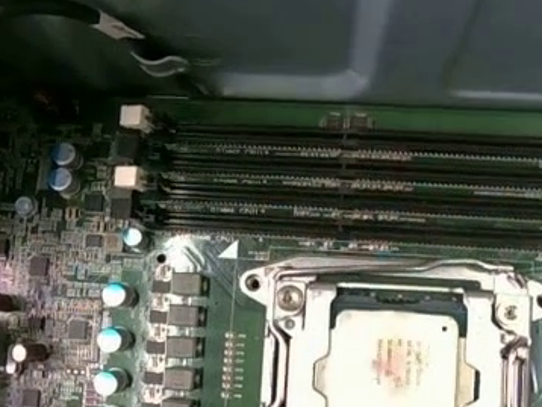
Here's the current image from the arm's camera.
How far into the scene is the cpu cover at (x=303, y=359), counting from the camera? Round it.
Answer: 0.19 m.
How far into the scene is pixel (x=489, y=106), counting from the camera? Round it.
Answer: 0.20 m.
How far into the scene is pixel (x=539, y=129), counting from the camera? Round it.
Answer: 0.20 m.
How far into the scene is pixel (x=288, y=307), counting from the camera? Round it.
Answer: 0.19 m.
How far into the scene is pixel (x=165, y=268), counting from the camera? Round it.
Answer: 0.20 m.
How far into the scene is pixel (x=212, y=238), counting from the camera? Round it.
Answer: 0.20 m.
